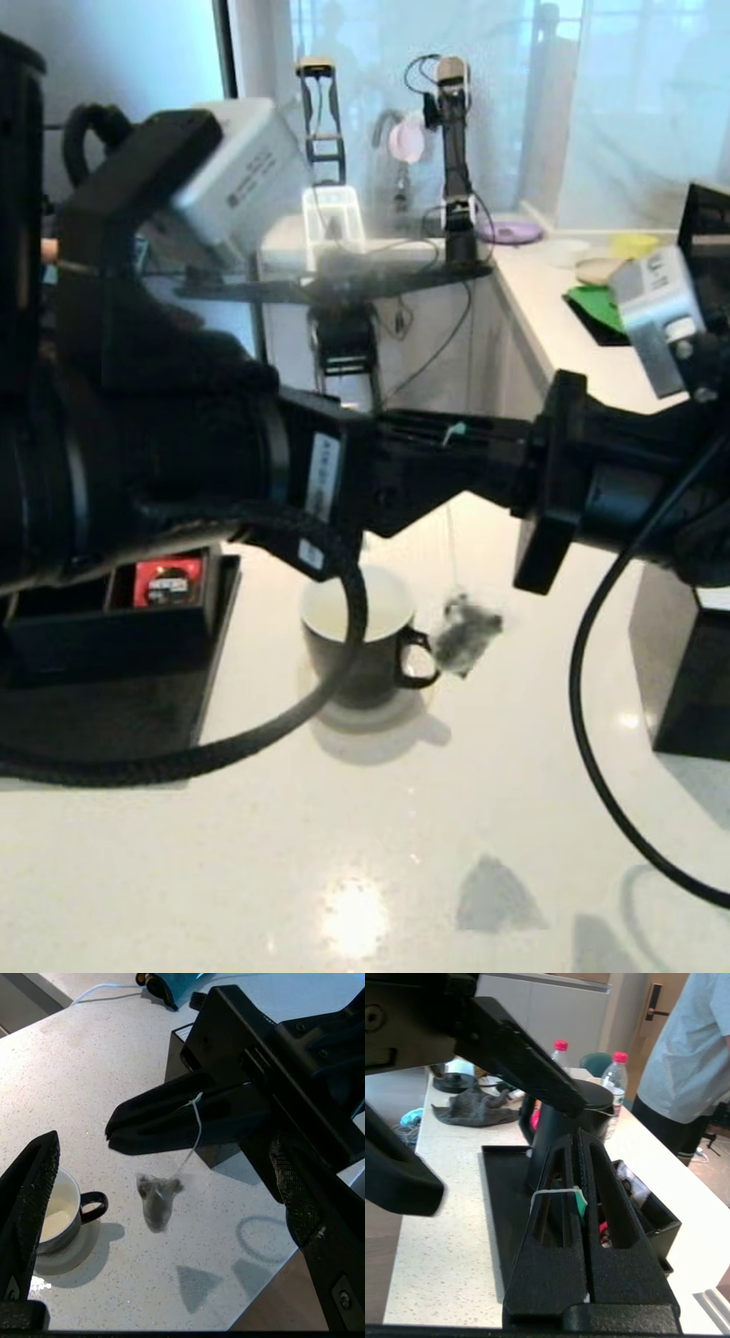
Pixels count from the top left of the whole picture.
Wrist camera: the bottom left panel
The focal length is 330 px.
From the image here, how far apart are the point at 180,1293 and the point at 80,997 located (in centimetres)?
59.7

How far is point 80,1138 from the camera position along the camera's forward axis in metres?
0.482

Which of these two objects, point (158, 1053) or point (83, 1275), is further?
point (158, 1053)

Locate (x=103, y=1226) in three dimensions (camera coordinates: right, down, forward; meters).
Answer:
(-0.104, 0.093, 0.419)

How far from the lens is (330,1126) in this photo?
0.160 meters

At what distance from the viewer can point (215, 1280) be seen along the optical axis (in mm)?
409

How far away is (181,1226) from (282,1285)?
2.947 feet

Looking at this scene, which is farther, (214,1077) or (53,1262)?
(53,1262)

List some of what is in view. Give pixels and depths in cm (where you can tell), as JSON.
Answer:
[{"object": "white desk", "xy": [26, 1084], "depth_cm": 51.7}, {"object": "cup", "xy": [58, 1217], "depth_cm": 34.1}, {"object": "tea bag", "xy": [159, 1201]}]

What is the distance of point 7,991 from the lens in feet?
2.900

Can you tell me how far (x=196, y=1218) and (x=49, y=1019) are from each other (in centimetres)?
47.1

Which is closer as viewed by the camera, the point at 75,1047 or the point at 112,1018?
the point at 75,1047

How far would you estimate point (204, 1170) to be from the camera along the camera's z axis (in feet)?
1.604

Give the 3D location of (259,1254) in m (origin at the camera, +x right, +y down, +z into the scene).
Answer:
(0.096, 0.128, 0.436)

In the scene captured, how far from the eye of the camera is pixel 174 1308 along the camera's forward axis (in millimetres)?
383

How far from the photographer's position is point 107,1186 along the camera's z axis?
0.449m

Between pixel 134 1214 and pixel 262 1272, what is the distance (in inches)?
6.94

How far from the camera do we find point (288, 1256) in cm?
44.2
